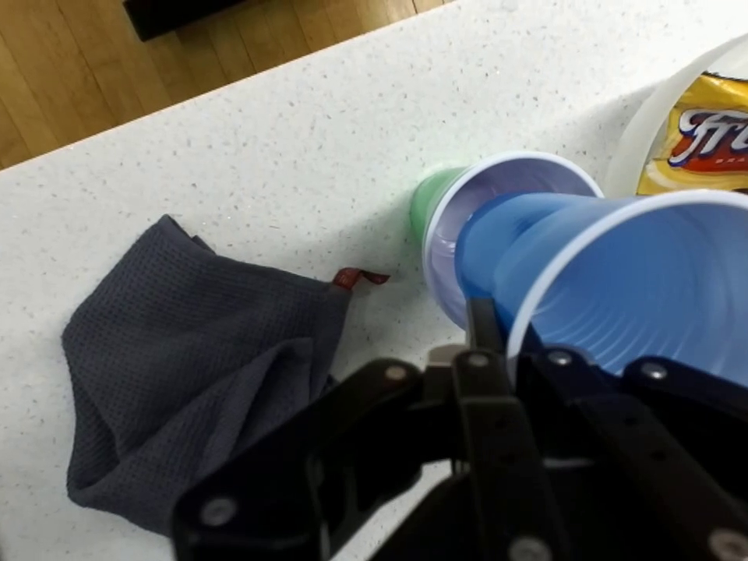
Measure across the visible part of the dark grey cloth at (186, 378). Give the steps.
Physical size ~ 17.5 cm
Endpoints: (129, 520), (235, 261)
Size in pixels = sqrt((235 - 129)**2 + (520 - 261)**2) = 280 px
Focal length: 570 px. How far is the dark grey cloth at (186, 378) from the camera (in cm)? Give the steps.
Depth = focal length * physical size / size in pixels = 570 * 17.5 / 280 = 35.6 cm
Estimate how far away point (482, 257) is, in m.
0.214
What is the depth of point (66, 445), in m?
0.386
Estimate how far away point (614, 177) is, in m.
0.346
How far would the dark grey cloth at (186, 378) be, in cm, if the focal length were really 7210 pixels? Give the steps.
Depth = focal length * physical size / size in pixels = 7210 * 17.5 / 280 = 450.6 cm
